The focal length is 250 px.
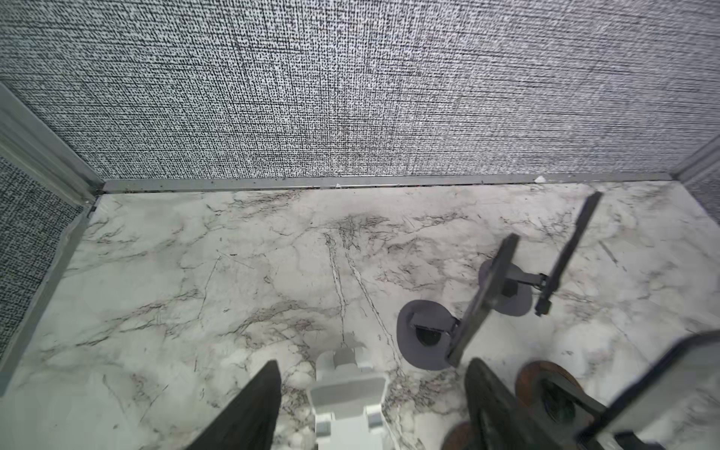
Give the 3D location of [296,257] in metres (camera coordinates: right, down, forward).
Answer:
(-0.106, 0.036, 0.365)

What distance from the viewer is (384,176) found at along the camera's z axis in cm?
49.1

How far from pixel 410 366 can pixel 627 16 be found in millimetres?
510

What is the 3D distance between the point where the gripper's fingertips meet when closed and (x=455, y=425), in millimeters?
38

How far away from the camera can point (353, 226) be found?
15.88 inches

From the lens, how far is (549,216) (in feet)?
1.513

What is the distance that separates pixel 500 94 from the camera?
398 millimetres

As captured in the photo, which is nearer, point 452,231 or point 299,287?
point 299,287

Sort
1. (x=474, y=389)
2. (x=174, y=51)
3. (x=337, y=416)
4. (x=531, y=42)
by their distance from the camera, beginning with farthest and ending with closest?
1. (x=531, y=42)
2. (x=174, y=51)
3. (x=337, y=416)
4. (x=474, y=389)

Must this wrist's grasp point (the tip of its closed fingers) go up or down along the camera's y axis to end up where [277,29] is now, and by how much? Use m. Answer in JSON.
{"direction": "up", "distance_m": 0.273}

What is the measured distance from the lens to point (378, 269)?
0.371 meters

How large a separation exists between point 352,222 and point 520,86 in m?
0.329

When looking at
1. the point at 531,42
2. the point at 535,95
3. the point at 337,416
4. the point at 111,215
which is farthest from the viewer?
the point at 535,95

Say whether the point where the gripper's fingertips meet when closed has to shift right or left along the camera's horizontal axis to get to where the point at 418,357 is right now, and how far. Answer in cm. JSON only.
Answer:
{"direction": "right", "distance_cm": 6.2}

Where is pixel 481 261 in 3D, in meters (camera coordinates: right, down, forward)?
(0.176, 0.045, 0.397)

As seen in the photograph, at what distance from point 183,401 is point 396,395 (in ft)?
0.768

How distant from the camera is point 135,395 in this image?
0.268m

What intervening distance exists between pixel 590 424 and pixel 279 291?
1.172 ft

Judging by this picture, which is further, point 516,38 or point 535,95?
point 535,95

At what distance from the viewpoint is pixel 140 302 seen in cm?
31.3

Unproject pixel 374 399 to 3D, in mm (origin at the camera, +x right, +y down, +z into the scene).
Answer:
(5, 143, 229)

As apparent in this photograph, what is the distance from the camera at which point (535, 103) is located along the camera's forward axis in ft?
1.372

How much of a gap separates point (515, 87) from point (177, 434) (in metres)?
0.601

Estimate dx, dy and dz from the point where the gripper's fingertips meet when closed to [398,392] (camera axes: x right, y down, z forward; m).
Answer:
(0.035, 0.127, 0.203)

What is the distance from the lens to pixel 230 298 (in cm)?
32.8

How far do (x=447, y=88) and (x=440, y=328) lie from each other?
0.322 meters
